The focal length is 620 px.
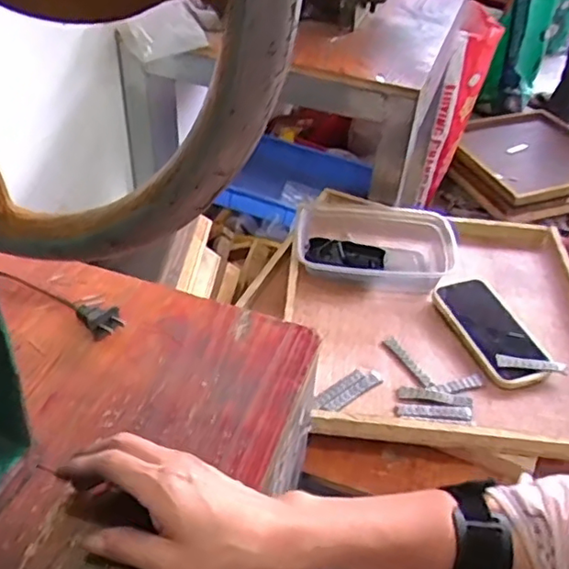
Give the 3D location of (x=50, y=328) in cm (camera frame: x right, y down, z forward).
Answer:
(-19.4, 3.6, 50.8)

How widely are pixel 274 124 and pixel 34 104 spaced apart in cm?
84.3

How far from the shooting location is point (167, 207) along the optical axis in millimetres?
315

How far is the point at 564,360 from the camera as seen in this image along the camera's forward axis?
738 millimetres

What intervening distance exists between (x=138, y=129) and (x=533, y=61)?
1.56 m

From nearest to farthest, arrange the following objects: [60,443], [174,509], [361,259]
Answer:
[174,509], [60,443], [361,259]

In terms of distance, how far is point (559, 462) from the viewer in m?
0.67

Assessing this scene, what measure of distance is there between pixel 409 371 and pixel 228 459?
354 millimetres

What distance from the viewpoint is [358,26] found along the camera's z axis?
1052 mm

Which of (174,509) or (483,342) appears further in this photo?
(483,342)

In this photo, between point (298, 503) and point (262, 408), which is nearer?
point (298, 503)

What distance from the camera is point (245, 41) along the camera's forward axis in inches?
9.70

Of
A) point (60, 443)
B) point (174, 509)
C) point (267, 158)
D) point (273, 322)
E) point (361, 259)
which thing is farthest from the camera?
point (267, 158)

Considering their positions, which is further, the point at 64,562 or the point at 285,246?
the point at 285,246

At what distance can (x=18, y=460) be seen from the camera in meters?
0.40

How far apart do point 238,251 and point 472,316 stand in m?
0.38

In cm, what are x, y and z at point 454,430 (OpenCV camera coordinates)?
(18.0, 15.5, 65.1)

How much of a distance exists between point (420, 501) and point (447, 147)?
1.32 meters

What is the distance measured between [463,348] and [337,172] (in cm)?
82.2

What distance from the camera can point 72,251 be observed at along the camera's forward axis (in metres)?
0.37

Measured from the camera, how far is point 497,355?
73.2 cm

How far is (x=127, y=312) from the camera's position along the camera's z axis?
52.6cm

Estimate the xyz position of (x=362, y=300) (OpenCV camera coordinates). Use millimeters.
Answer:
(103, 21, 818)
